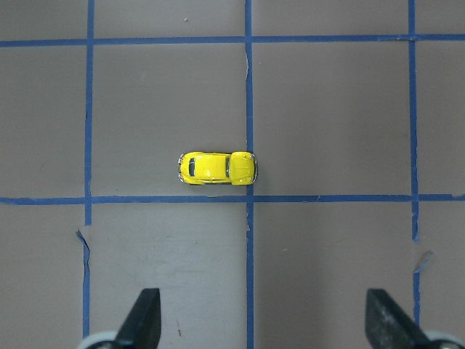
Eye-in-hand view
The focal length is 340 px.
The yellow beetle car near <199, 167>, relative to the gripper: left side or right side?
Left

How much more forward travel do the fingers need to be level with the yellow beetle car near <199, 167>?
31 cm

